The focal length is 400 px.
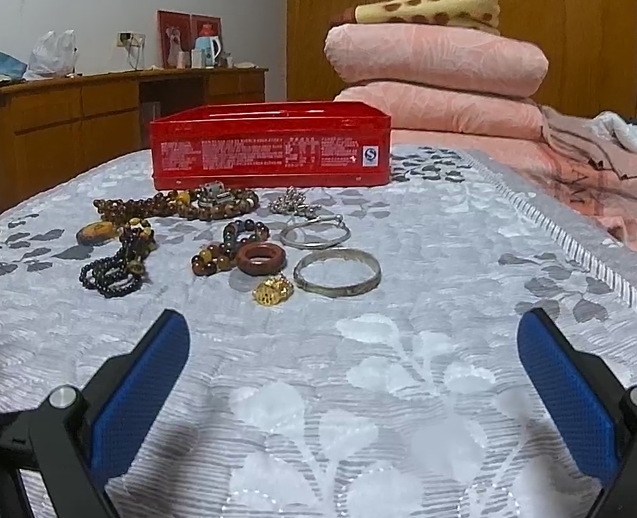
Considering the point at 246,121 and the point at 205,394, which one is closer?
the point at 205,394

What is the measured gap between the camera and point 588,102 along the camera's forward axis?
2661 mm

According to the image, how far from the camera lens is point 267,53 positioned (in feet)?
11.900

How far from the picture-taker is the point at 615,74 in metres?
2.457

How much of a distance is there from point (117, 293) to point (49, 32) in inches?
71.52

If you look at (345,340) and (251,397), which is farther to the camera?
(345,340)

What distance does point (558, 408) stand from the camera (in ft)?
0.265

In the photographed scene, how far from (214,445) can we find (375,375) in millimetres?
63

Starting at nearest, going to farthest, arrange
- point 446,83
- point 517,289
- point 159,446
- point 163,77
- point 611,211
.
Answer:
point 159,446 → point 517,289 → point 611,211 → point 446,83 → point 163,77

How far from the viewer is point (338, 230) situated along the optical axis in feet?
0.935

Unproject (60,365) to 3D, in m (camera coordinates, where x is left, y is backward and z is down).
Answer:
(0.112, -0.144, 0.050)

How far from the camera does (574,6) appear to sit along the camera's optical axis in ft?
7.723

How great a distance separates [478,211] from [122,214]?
11.56 inches

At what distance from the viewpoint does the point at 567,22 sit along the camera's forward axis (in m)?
2.442

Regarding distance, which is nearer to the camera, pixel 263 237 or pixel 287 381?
pixel 287 381

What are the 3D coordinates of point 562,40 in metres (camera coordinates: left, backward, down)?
(-2.039, -2.531, -1.779)

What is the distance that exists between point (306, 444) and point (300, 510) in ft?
0.078

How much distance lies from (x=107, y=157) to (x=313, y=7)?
302.9cm

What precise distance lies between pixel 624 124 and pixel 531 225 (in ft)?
3.334

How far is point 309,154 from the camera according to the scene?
1.222 feet

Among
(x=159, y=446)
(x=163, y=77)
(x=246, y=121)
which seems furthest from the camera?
(x=163, y=77)

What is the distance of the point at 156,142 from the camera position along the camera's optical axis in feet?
1.192

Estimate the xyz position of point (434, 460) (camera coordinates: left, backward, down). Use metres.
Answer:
(-0.033, -0.106, 0.062)
